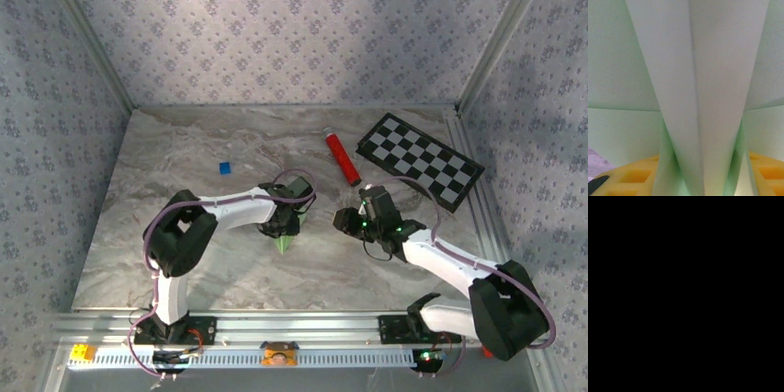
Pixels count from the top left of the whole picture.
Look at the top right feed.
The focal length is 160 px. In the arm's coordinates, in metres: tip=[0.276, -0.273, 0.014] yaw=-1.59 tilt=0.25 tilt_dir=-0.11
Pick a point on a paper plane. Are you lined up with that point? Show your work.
Paper plane: pixel (704, 94)
Going straight down, the gripper lands at: (704, 158)
Offset right in the picture ~ -0.001 m
Offset up in the picture ~ 0.041 m
Picture right, in the arm's axes = (cos(yaw), sin(yaw)) = (cos(-1.59), sin(-1.59)) = (-0.019, -1.000)
Picture up, in the arm's axes = (-sin(yaw), cos(yaw)) = (1.000, -0.019)
Move = offset right * picture right + offset up * picture up = -0.001 * (-0.019, -1.000) + 0.041 * (1.000, -0.019) = (0.041, 0.000) m
Goal = tip + move = (0.276, -0.273) + (0.041, 0.000) = (0.317, -0.273) m
Distance to move = sqrt(0.041**2 + 0.000**2) = 0.041 m
Lined up (within 0.02 m)? 0.041 >= 0.02, so no
